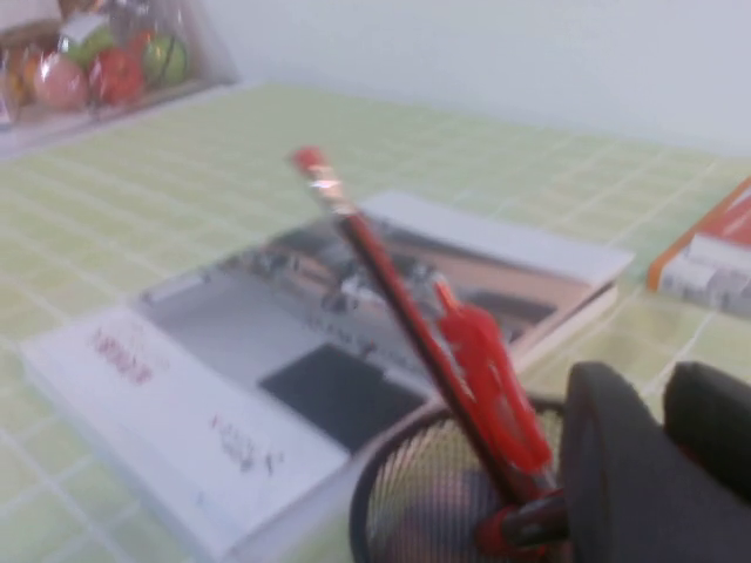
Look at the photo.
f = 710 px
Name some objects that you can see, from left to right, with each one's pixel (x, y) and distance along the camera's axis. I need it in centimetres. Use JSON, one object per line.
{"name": "pink toy fruit", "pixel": [60, 83], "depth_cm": 105.5}
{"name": "green toy fruit", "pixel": [101, 39], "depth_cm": 107.7}
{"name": "red toy fruit", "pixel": [116, 77], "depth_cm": 107.4}
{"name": "green toy fruit", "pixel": [163, 58], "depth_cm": 115.3}
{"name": "white book", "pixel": [245, 395], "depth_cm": 34.7}
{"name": "black mesh pen holder", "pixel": [423, 497], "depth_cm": 20.9}

